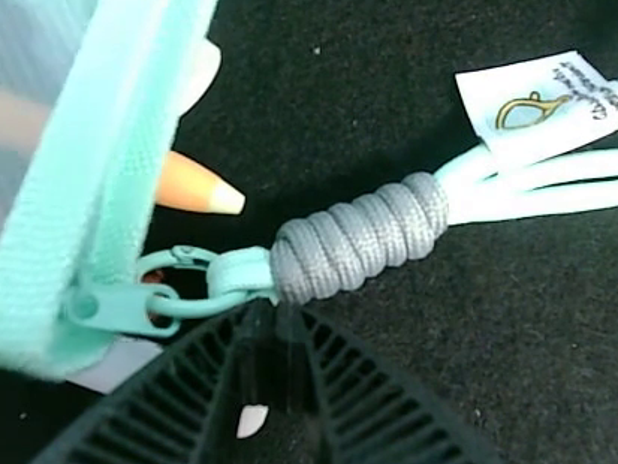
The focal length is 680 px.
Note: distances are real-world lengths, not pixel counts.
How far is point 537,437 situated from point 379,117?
0.273 ft

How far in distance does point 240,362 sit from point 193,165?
5.1 cm

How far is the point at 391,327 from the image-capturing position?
0.16m

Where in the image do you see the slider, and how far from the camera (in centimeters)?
[103,304], 12.8 centimeters

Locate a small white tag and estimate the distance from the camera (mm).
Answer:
(546,104), 162 mm

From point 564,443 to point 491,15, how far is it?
0.10 metres

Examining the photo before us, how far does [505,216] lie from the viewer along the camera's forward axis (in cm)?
15.9

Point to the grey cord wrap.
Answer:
[358, 235]

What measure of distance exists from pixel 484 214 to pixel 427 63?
4.1 cm

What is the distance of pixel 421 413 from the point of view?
0.328 ft

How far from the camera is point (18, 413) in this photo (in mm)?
155

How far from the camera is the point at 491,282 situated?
16.3cm

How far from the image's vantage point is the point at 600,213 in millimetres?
166

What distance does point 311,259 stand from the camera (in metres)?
0.14

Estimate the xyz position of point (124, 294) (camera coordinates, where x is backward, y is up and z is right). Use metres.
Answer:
(-0.129, -0.012, -0.035)

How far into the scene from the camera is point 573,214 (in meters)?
0.17

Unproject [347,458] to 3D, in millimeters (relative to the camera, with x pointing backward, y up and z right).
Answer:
(-93, -31, 5)
